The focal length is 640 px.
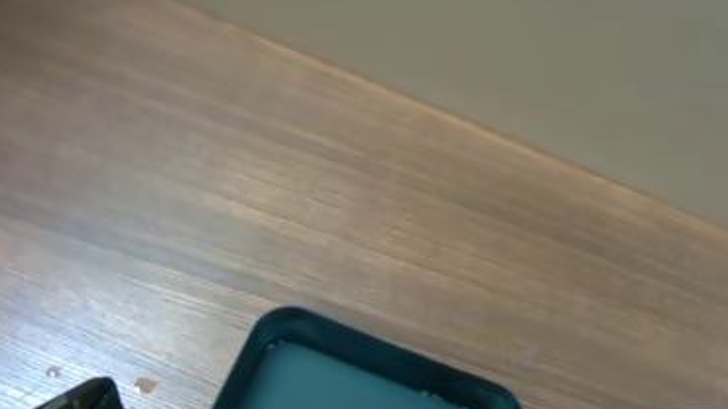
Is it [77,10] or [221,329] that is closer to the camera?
[221,329]

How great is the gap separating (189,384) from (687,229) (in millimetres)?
457

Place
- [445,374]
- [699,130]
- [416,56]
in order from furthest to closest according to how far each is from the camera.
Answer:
1. [416,56]
2. [699,130]
3. [445,374]

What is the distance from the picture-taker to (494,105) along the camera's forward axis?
596 mm

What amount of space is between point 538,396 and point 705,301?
0.644 ft

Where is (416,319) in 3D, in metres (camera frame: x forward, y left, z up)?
(0.485, -0.041, -0.087)

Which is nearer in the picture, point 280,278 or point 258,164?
point 280,278

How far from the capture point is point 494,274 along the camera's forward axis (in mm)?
520

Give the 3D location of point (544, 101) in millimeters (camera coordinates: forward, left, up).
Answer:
(571, -166, 95)

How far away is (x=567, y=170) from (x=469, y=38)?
16.2 centimetres

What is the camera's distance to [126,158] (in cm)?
53.3

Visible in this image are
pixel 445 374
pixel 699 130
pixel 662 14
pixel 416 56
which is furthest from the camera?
pixel 416 56

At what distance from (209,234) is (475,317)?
212 mm

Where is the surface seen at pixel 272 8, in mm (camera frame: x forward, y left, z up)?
(616, 85, 186)

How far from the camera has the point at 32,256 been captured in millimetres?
471

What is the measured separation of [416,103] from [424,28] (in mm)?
81

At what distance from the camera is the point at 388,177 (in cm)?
56.2

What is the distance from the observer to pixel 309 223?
522 mm

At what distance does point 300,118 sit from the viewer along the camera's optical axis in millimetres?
587

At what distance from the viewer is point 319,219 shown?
1.727 ft

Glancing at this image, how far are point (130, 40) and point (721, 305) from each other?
1.926 ft

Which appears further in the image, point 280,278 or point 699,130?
point 699,130

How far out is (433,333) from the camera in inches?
18.92
